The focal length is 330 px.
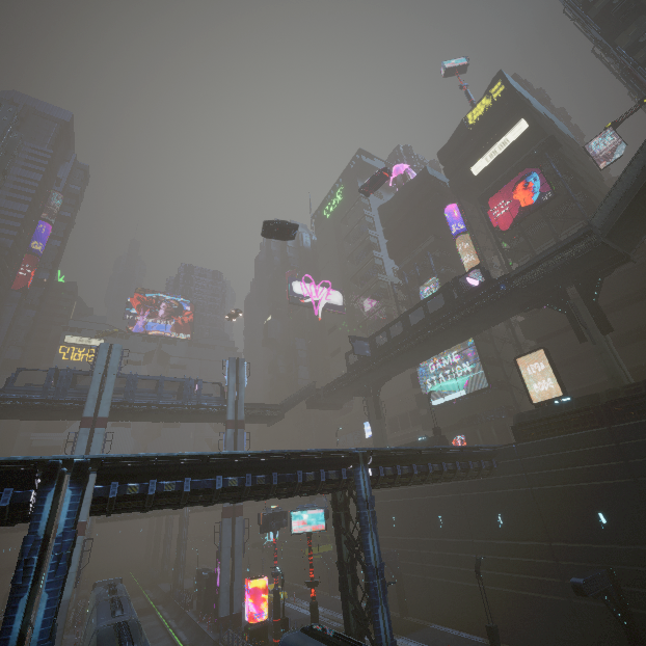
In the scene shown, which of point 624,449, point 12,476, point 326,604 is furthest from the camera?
point 326,604

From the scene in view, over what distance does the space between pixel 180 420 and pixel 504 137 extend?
5289cm

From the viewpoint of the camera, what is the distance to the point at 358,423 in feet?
211

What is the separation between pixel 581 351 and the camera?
31227mm

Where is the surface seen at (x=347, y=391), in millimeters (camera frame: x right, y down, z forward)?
(3540, 9747, 47708)

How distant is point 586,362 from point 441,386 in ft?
53.1

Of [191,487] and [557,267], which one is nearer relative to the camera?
[191,487]

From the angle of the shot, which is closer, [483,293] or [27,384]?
[483,293]

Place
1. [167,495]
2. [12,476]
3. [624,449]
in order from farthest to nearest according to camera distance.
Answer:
[624,449], [167,495], [12,476]

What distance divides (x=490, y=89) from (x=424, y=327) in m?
35.4

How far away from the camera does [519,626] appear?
72.5 ft

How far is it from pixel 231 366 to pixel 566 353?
36.7m

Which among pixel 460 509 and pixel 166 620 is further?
pixel 166 620

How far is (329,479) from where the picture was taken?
18.1 metres

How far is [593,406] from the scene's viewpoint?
20717 millimetres

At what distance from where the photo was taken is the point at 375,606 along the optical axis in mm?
15865

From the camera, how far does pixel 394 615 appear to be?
3018 centimetres

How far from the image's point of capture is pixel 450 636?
2471 centimetres

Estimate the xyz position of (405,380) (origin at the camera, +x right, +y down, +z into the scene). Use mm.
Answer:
(13832, 9609, 55479)

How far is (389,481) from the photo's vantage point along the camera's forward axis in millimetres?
19736

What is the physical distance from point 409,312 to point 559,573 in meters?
23.7

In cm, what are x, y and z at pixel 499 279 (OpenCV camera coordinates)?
(1486, -364, 2795)

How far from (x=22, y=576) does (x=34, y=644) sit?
1956 mm
